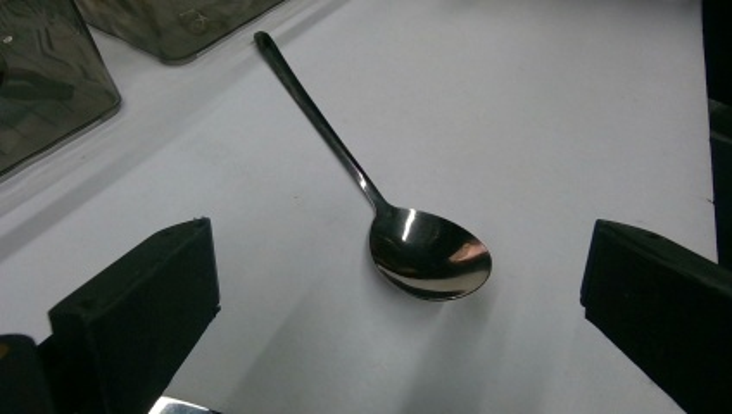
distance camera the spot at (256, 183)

15.6 centimeters.

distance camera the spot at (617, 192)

17.8 centimeters.

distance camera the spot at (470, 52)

23.6 centimeters.

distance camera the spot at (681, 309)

6.3 centimeters.

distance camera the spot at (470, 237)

13.4 centimeters.

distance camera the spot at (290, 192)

15.6 centimeters.

